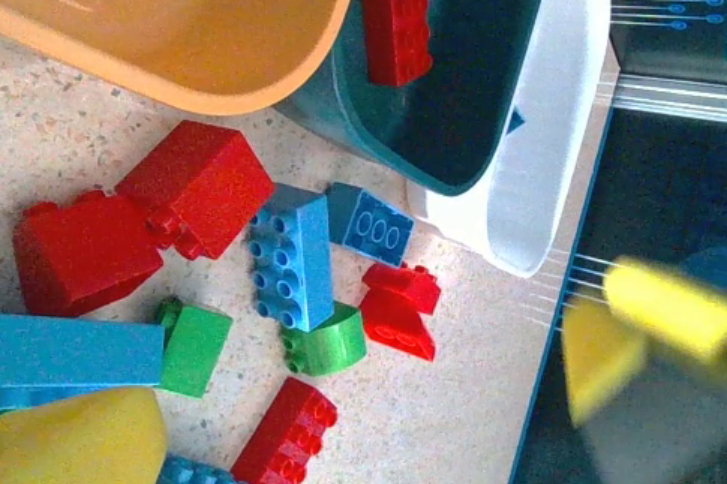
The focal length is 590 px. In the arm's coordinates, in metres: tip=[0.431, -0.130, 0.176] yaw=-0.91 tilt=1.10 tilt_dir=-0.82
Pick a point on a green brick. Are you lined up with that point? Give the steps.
Green brick: pixel (197, 331)
Where the gripper would land, going straight down: left of the image
Gap right in the image: about 0.052 m
Gap up in the image: about -0.058 m
Image right, in the arm's axes = (cos(yaw), sin(yaw)) = (cos(-0.91), sin(-0.91)) = (0.614, -0.790)
Image up, in the arm's axes = (-sin(yaw), cos(yaw)) = (0.790, 0.614)
Move = gap right * image right + gap up * image up = 0.052 * (0.614, -0.790) + (-0.058) * (0.790, 0.614) = (-0.014, -0.077) m
Target = tip + move = (0.431, -0.130) + (-0.014, -0.077) = (0.417, -0.207) m
Distance to move = sqrt((-0.014)^2 + (-0.077)^2) = 0.078 m
Lined up (within 0.02 m)? 0.078 >= 0.02, so no
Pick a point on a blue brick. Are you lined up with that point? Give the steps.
Blue brick: pixel (291, 227)
Where the gripper would land, going straight down: left of the image
Gap right in the image: about 0.107 m
Gap up in the image: about -0.038 m
Image right, in the arm's axes = (cos(yaw), sin(yaw)) = (cos(-0.91), sin(-0.91)) = (0.614, -0.790)
Image up, in the arm's axes = (-sin(yaw), cos(yaw)) = (0.790, 0.614)
Move = gap right * image right + gap up * image up = 0.107 * (0.614, -0.790) + (-0.038) * (0.790, 0.614) = (0.036, -0.108) m
Target = tip + move = (0.431, -0.130) + (0.036, -0.108) = (0.467, -0.238) m
Distance to move = sqrt(0.036^2 + (-0.108)^2) = 0.114 m
Lined up (within 0.02 m)? 0.114 >= 0.02, so no
